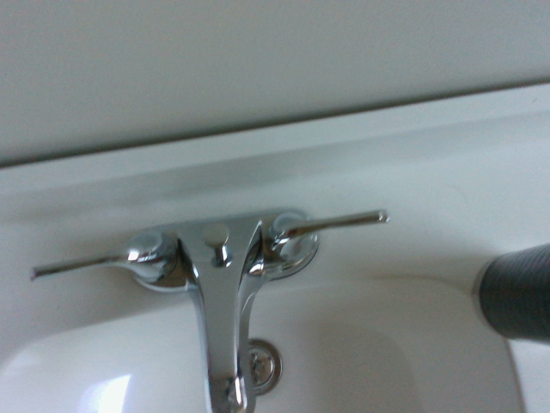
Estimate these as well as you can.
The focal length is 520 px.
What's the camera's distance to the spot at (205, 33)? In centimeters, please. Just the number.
30.5
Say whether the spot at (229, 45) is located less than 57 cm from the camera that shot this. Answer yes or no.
yes
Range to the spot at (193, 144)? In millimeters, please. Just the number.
351
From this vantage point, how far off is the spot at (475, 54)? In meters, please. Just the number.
0.315
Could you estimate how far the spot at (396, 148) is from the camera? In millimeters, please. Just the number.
385
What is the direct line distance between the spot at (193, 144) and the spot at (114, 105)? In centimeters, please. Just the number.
5.7
